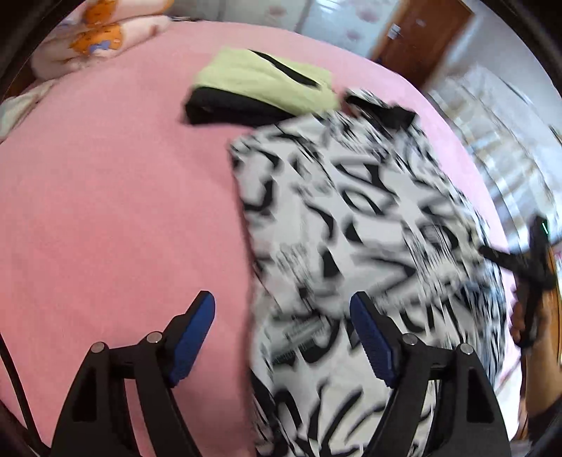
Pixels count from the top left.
The segment joining the pink bed cover @ (105, 211) and the point at (353, 223) has a length of 297 mm.
The photo places the point at (353, 223) at a depth of 245 mm.
The point at (435, 185) appears at a camera distance of 376 mm.
The point at (376, 237) lies at roughly 244 mm from the camera.
The photo places the pink bed cover @ (105, 211) at a depth of 189 mm.
From the look of it, the point at (195, 150) is 259 mm from the camera.
The depth at the point at (448, 219) is 305 mm.
The 3D distance between the point at (435, 185) and the point at (326, 209) comes to 331 mm.
